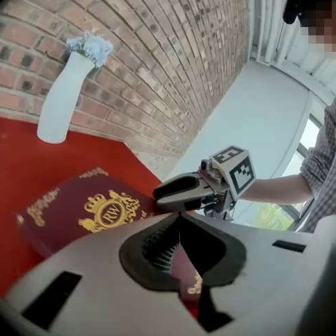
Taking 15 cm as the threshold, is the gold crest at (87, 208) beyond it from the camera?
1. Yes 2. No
2
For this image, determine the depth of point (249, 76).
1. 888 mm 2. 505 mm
1
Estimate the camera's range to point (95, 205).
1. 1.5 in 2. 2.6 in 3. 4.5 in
3
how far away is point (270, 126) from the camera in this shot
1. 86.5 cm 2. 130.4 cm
1
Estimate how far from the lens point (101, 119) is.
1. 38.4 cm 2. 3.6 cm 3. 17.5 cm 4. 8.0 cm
1
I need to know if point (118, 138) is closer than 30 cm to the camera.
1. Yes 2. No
2
